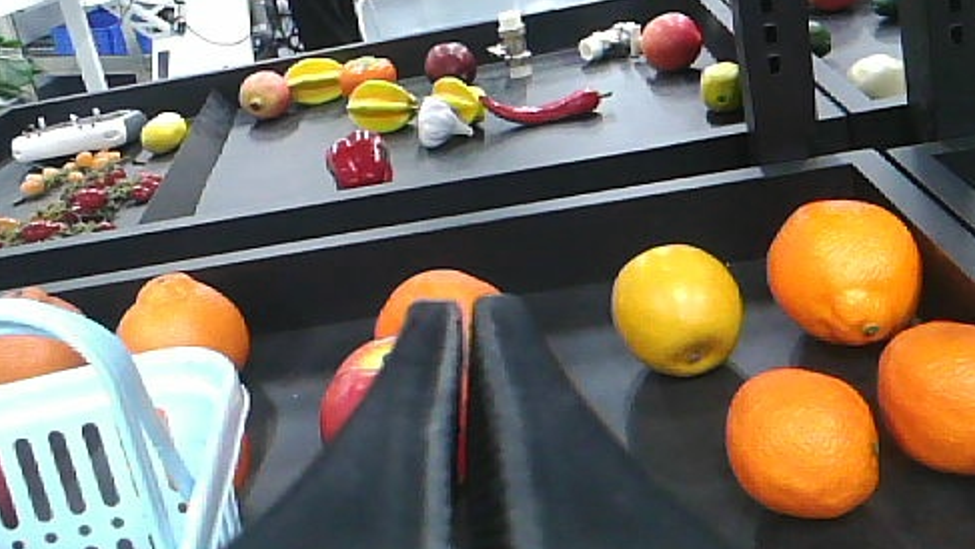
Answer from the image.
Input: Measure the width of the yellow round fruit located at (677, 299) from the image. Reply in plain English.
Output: Around 8.5 centimeters across.
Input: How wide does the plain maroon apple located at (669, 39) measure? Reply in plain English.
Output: Best guess: 7.8 centimeters.
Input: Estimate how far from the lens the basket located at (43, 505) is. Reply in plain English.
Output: It's about 50.3 centimeters away.
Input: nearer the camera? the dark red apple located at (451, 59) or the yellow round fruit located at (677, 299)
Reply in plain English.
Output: The yellow round fruit sits closer.
